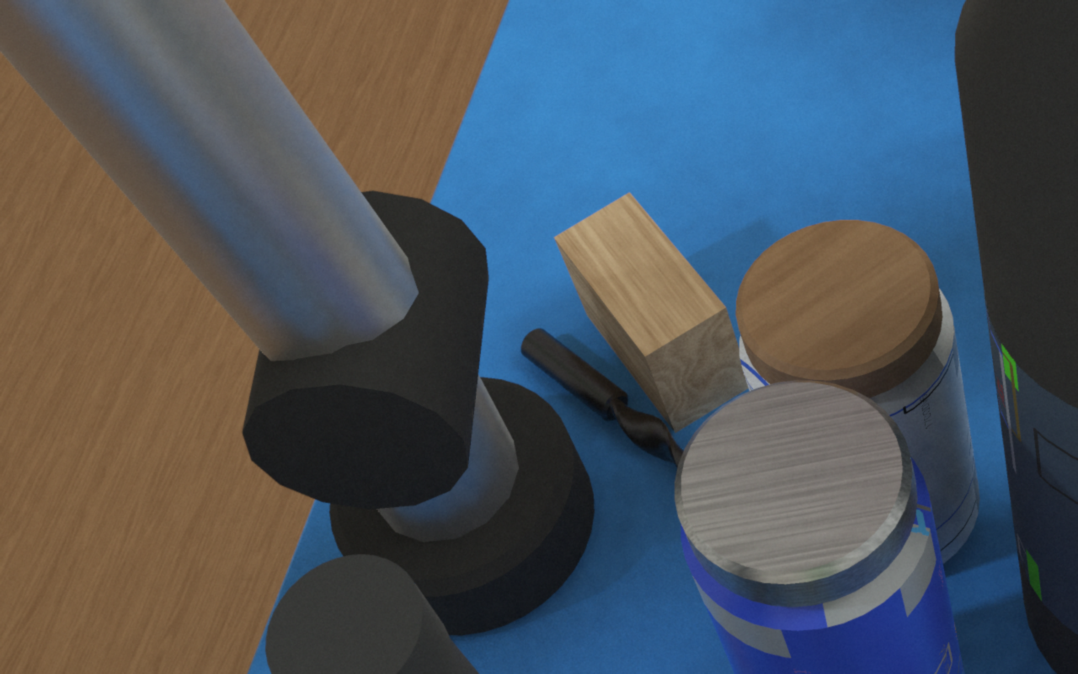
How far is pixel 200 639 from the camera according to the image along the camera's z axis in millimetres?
1670

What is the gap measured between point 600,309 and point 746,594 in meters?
0.217

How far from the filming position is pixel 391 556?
1.815 feet

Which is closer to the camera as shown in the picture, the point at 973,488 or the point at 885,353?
the point at 885,353

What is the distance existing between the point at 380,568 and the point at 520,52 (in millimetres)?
457

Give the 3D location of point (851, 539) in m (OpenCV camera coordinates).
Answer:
(0.070, 0.045, 0.381)

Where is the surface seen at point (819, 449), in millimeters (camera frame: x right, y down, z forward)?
(65, 26, 398)

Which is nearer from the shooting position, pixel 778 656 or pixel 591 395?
pixel 778 656

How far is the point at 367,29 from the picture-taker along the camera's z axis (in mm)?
2163

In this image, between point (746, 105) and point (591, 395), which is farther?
point (746, 105)

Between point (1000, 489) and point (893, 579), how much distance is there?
0.167 meters

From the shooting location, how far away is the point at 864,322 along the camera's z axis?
45.7 cm

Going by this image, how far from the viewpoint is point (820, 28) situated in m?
0.694

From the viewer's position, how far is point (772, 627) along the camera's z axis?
0.396m

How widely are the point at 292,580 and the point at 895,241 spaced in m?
0.254

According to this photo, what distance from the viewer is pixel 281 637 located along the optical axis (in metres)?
0.308

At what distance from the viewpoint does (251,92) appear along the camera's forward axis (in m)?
0.420
